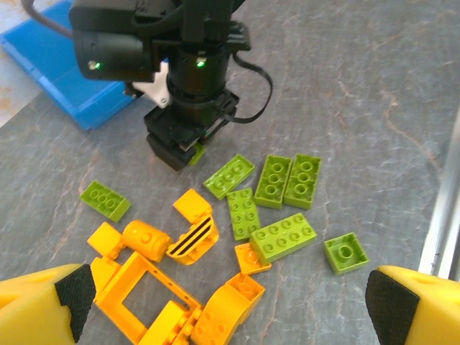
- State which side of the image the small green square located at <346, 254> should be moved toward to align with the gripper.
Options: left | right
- left
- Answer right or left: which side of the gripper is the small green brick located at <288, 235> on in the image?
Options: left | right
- right
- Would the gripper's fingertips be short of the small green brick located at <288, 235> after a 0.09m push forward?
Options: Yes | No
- Yes
